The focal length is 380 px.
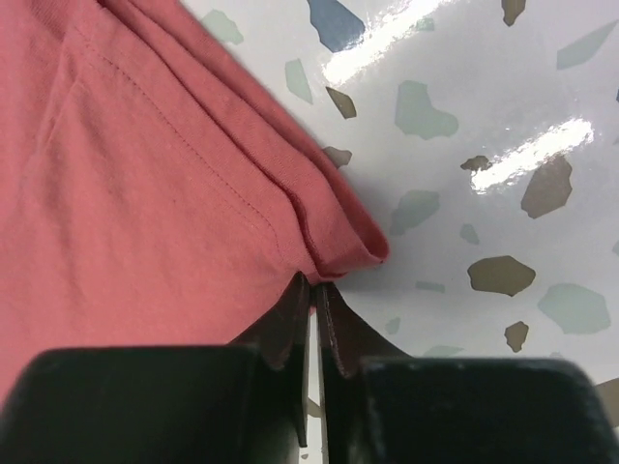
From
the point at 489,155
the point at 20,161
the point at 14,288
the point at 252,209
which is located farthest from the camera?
the point at 14,288

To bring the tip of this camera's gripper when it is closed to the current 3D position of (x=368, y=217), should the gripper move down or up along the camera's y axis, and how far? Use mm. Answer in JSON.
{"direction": "up", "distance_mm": 25}

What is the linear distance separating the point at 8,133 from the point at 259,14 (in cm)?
12.4

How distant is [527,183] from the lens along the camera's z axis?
11.8 cm

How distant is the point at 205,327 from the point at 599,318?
15.4cm

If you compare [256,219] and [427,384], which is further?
[256,219]

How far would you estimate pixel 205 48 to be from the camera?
0.412 feet

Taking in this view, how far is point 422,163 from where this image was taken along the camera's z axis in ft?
0.407

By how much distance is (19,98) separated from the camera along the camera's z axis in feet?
0.497

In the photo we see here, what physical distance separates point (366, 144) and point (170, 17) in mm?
77

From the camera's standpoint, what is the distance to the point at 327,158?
0.427ft

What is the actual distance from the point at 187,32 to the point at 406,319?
12.9cm

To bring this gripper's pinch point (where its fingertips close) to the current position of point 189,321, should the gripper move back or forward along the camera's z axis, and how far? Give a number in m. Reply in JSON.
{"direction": "forward", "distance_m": 0.024}

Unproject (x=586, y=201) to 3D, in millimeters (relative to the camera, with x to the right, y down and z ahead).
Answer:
(83, -11, 115)

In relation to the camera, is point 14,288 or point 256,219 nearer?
point 256,219

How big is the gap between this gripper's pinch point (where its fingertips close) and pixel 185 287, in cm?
5.9

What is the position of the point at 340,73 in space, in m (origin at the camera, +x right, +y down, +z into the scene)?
(0.007, -0.052, 0.120)

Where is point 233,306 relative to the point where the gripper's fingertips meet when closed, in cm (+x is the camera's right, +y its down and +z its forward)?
(-3.5, 1.2, 1.4)

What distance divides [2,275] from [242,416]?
8.94 inches

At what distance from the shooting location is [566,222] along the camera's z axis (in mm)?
119

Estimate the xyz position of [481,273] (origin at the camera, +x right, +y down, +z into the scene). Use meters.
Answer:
(0.058, 0.012, 0.133)

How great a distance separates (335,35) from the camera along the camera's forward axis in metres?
0.116

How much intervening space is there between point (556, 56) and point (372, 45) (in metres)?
0.051

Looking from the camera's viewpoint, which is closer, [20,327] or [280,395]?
[280,395]

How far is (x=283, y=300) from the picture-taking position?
112 millimetres

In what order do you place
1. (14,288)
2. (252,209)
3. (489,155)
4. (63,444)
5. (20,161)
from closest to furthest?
1. (63,444)
2. (489,155)
3. (252,209)
4. (20,161)
5. (14,288)

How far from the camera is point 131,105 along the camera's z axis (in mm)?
139
